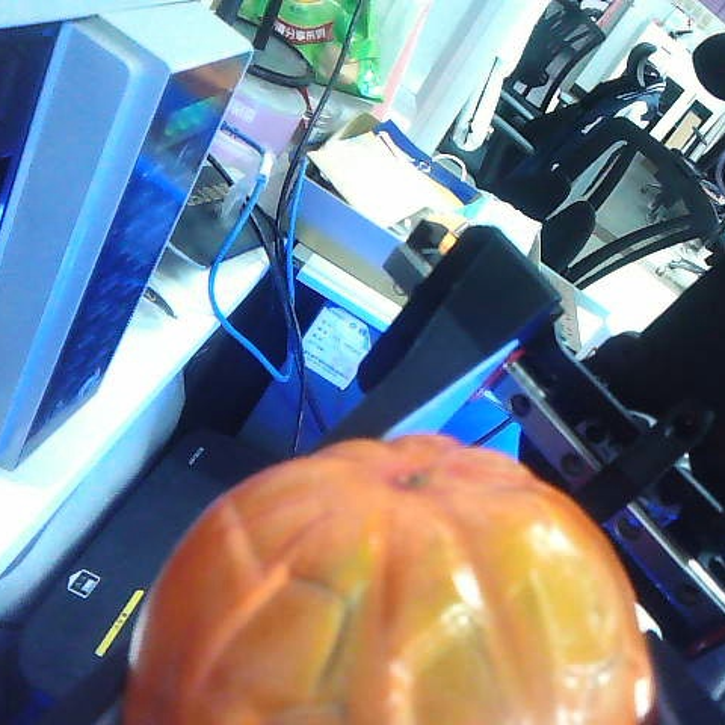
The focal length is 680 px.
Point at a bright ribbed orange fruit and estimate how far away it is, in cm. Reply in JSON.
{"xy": [404, 582], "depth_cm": 7.9}
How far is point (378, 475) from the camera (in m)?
0.093
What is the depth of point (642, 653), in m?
0.085
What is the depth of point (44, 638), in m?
0.564
